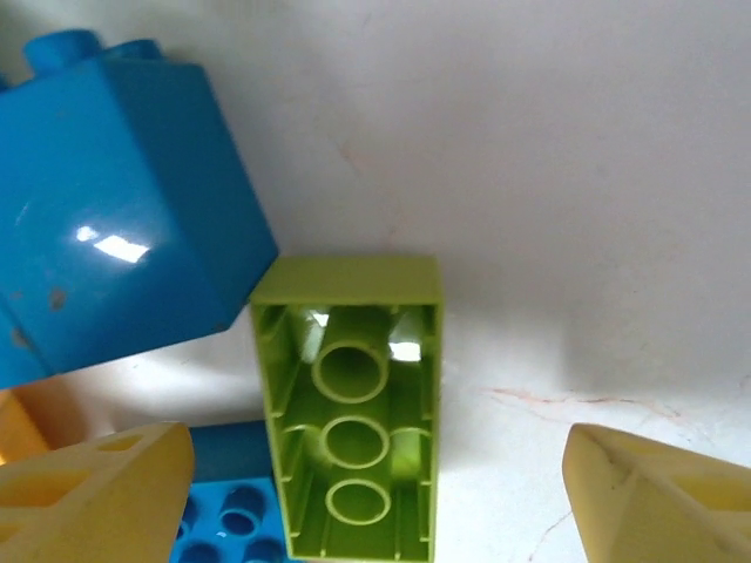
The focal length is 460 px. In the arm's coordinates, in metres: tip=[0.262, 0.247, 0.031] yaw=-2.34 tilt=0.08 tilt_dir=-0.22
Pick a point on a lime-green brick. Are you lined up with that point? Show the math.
Lime-green brick: pixel (349, 405)
Going straight down, the gripper lands at: (379, 446)
Gap right in the picture ≈ -0.005 m
Gap up in the picture ≈ 0.013 m
Picture right, in the arm's axes = (cos(yaw), sin(yaw)) = (cos(-2.34), sin(-2.34)) = (-0.696, -0.718)
Picture up, in the arm's axes = (-sin(yaw), cos(yaw)) = (0.718, -0.696)
Move = gap right × picture right + gap up × picture up = -0.005 × (-0.696, -0.718) + 0.013 × (0.718, -0.696) = (0.013, -0.005) m
New position = tip + move = (0.262, 0.247) + (0.013, -0.005) = (0.275, 0.242) m
Length of the move = √(0.013² + (-0.005)²) = 0.014 m
Lined up (within 0.02 m)? 0.014 < 0.02, so yes
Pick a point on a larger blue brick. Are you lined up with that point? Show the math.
Larger blue brick: pixel (117, 211)
Going straight down, the gripper lands at: (379, 446)
Gap right in the picture ≈ -0.034 m
Gap up in the picture ≈ 0.052 m
Picture right, in the arm's axes = (cos(yaw), sin(yaw)) = (cos(-2.34), sin(-2.34)) = (-0.696, -0.718)
Picture up, in the arm's axes = (-sin(yaw), cos(yaw)) = (0.718, -0.696)
Move = gap right × picture right + gap up × picture up = -0.034 × (-0.696, -0.718) + 0.052 × (0.718, -0.696) = (0.061, -0.012) m
New position = tip + move = (0.262, 0.247) + (0.061, -0.012) = (0.323, 0.235) m
Length of the move = √(0.061² + (-0.012)²) = 0.062 m
Lined up (within 0.02 m)? 0.062 ≥ 0.02, so no
